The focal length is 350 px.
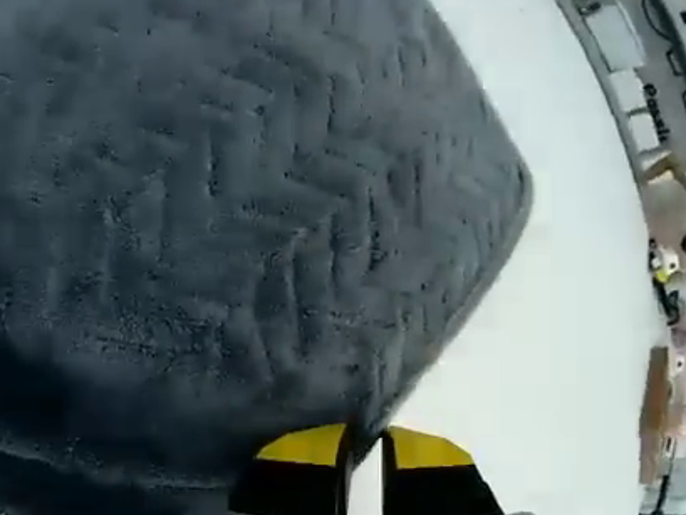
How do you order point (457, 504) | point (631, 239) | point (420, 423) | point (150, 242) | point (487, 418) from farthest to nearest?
point (631, 239), point (487, 418), point (420, 423), point (150, 242), point (457, 504)

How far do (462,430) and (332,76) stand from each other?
165 mm

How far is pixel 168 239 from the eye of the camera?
8.7 centimetres

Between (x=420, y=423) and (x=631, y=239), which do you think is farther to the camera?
(x=631, y=239)

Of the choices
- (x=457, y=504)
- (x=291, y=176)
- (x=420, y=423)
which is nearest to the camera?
(x=457, y=504)

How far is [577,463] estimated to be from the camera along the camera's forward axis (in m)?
0.242

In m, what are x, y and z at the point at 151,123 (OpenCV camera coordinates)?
(-0.055, -0.039, 0.086)

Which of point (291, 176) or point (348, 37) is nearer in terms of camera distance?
point (291, 176)

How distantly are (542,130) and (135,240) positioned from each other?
1.022ft

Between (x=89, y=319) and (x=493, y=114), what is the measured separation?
230 mm

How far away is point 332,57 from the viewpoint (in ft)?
0.418

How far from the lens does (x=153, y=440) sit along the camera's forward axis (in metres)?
0.075

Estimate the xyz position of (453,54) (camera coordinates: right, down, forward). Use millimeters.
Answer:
(66, -125, 184)

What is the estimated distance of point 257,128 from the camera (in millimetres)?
105

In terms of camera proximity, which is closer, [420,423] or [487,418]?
[420,423]

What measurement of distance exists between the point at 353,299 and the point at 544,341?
164 mm

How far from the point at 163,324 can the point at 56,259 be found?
0.034 m

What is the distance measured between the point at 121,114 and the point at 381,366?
11.7 cm

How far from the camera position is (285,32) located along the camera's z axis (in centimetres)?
11.6

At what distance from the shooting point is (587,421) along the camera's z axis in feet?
0.850

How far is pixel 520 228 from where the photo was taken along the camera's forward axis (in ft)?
0.631

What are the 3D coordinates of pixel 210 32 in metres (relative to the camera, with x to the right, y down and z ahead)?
(-0.046, -0.077, 0.098)

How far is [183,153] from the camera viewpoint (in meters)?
0.091
